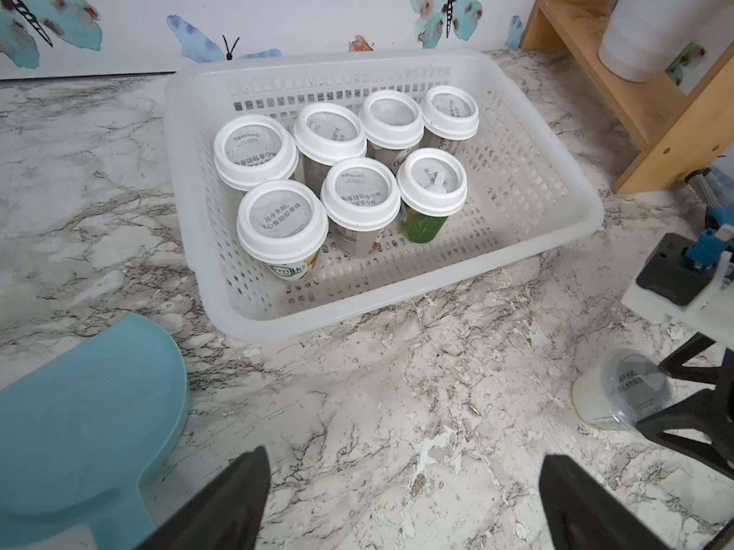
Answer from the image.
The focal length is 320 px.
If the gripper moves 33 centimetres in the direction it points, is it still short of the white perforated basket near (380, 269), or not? no
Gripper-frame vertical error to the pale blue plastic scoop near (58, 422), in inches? The gripper's vertical error to the pale blue plastic scoop near (58, 422), expressed in its own frame, is 4.1 inches down.
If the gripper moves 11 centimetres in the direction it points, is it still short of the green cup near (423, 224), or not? yes
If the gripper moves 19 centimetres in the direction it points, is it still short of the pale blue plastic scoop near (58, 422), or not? no
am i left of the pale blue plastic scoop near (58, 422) no
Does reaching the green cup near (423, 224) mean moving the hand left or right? Looks like right.
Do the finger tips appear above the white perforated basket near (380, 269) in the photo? No.
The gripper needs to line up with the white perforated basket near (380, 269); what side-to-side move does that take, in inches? For the white perforated basket near (380, 269): 1.0 inches left.
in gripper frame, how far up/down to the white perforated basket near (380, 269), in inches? In the gripper's own frame, the vertical correction needed to align with the white perforated basket near (380, 269) is 2.1 inches down.
